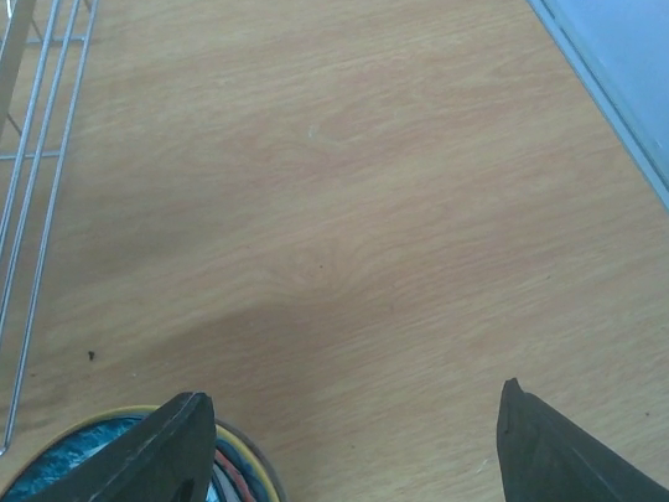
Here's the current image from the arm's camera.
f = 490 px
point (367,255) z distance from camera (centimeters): 33
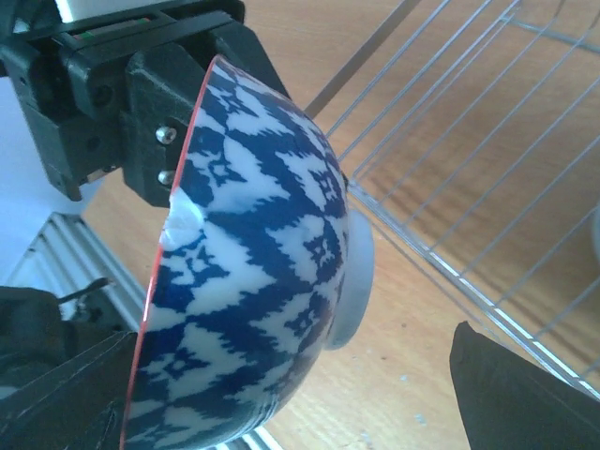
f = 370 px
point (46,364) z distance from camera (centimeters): 34
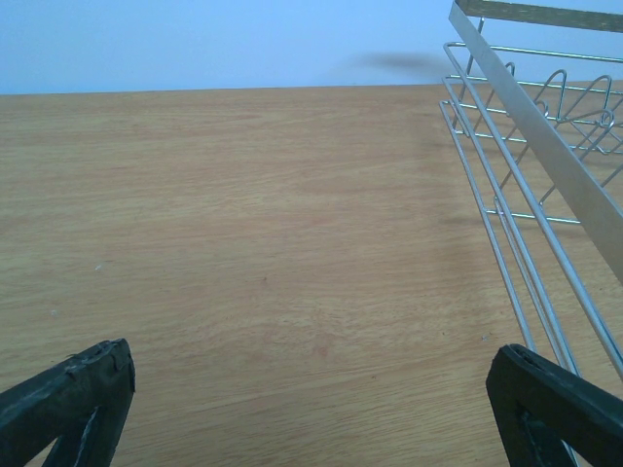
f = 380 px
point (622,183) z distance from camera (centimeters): 34
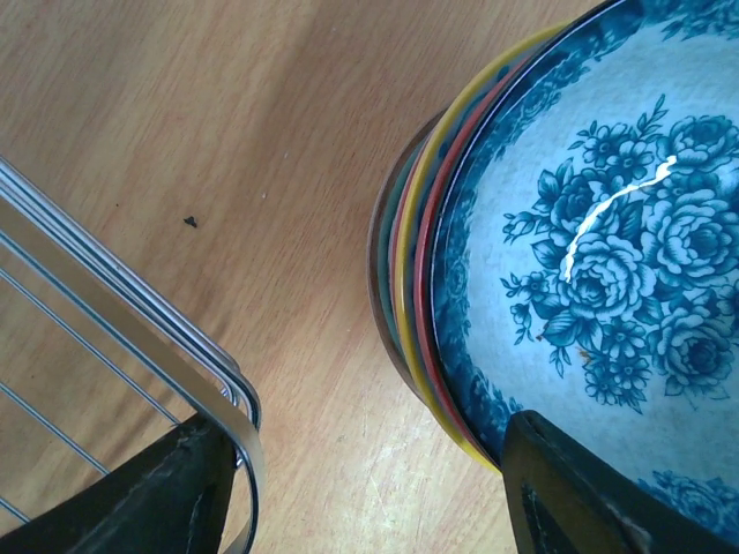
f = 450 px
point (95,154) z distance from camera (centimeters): 18
